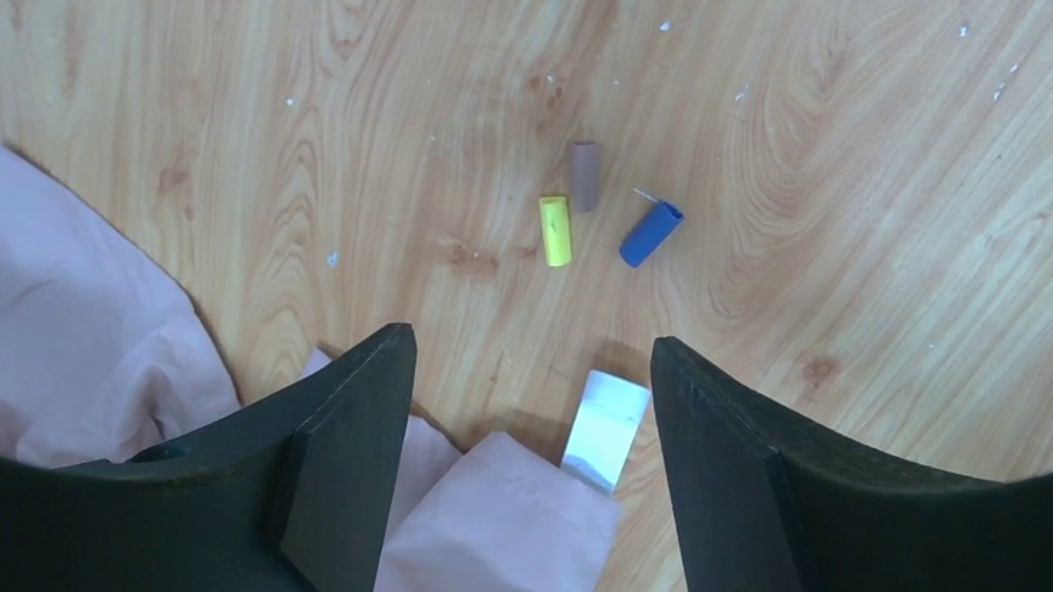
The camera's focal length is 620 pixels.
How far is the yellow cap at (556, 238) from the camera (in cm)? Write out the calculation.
Actual size ≈ 3.2 cm
Endpoints: (553, 195), (558, 266)
Size in the image = √((558 - 553)² + (266 - 195)²) = 71 px
Distance from the camera = focal length × actual size / size in the image = 620 × 3.2 / 71 = 27.9 cm
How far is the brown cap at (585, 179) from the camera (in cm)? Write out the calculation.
Actual size ≈ 3.1 cm
Endpoints: (585, 141), (585, 211)
Size in the image = 211 - 141 = 70 px
Distance from the camera = focal length × actual size / size in the image = 620 × 3.1 / 70 = 27.5 cm
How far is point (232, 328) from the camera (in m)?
0.375
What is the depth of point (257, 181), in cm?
33.0
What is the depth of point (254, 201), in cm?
33.5
